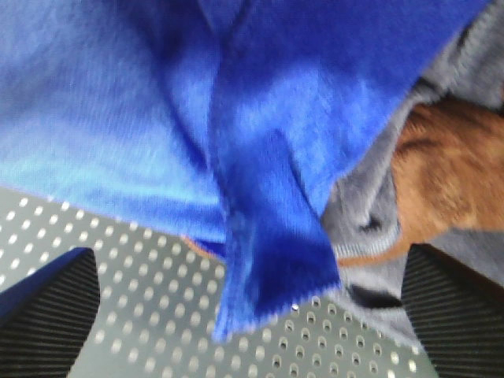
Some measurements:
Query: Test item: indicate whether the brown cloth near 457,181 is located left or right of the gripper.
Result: right
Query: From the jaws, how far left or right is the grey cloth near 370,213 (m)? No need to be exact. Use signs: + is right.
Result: +0.05
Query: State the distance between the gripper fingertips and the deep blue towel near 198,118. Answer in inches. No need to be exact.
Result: 2
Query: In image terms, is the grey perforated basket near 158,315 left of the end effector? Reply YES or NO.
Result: YES
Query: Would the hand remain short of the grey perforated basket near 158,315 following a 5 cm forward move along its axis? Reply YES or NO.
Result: YES
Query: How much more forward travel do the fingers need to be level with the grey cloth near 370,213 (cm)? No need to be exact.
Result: 5
